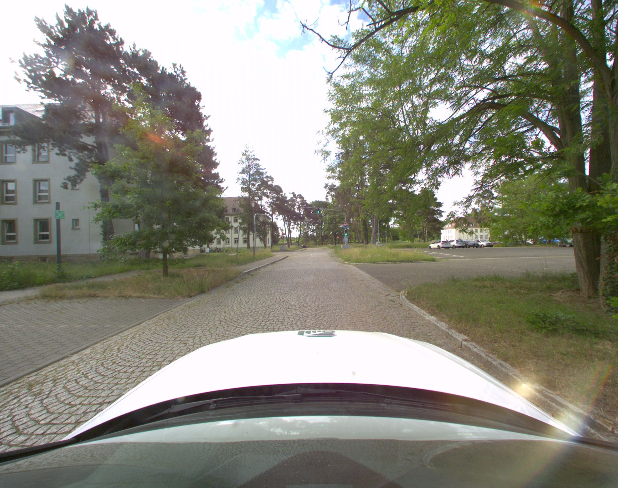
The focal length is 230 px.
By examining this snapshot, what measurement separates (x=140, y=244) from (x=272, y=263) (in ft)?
34.1

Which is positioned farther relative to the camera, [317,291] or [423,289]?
[317,291]

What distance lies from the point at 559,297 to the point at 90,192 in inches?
1168

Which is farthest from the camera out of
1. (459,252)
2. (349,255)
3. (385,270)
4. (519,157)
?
(459,252)

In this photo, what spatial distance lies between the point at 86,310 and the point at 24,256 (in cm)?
2435

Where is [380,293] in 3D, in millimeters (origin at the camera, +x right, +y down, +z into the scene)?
(2074, 1542, 7131)

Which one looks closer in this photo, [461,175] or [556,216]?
[556,216]

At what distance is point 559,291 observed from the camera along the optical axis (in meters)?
5.18

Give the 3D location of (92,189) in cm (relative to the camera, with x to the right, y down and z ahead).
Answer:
(-1934, -464, 2027)

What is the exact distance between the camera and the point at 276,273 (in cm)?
1237

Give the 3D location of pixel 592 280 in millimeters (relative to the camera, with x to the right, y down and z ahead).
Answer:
(5272, 701, 4362)

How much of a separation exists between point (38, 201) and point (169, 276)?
69.8 feet

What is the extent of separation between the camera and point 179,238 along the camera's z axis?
932 centimetres

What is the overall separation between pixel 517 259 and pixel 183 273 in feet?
69.6

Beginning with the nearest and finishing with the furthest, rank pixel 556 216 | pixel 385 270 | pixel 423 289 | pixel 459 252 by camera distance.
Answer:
1. pixel 556 216
2. pixel 423 289
3. pixel 385 270
4. pixel 459 252

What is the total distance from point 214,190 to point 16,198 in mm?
25608

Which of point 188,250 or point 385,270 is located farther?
point 385,270

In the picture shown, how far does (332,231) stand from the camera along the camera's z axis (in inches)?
2504

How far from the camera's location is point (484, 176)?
11.2ft

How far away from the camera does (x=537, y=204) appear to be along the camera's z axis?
255cm

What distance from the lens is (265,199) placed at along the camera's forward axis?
175 ft

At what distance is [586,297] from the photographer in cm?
466

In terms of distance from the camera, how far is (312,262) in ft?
61.6
